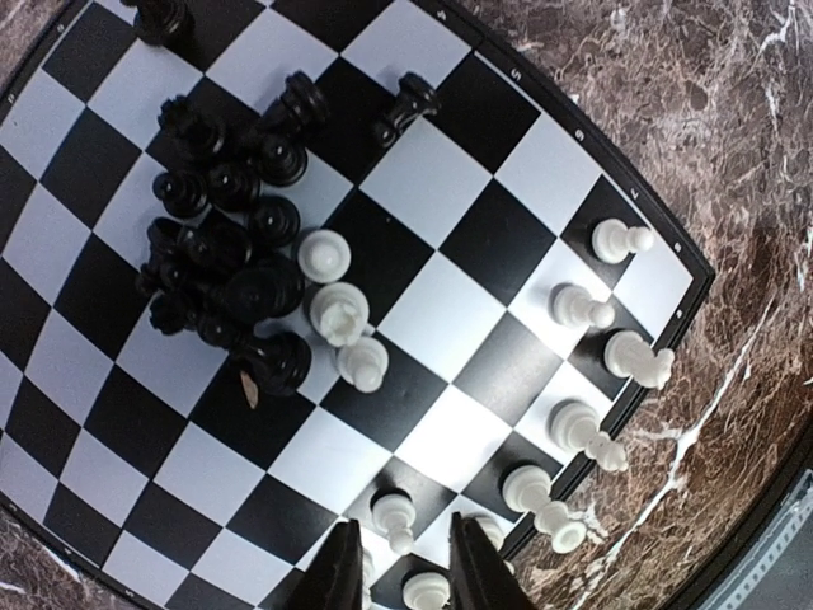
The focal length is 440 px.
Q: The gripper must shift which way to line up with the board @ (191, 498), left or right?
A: left
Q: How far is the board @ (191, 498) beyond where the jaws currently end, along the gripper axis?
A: 34 mm
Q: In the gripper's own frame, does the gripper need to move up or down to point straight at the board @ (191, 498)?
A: down
